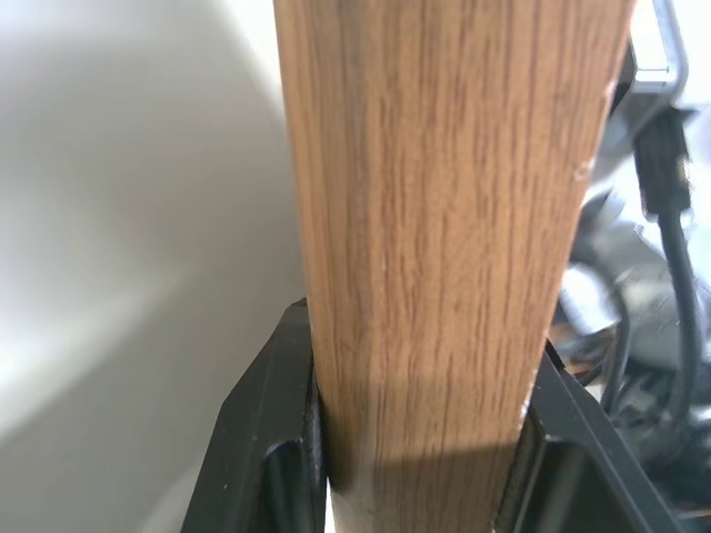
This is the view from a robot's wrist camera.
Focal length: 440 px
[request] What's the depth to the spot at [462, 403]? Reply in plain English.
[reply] 5.6 cm, roughly.
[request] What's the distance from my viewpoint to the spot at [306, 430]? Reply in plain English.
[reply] 5.8 cm from the camera.
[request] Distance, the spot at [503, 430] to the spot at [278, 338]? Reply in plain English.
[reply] That's roughly 3.7 cm.
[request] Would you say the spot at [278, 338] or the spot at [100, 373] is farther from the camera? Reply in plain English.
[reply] Probably the spot at [100, 373].
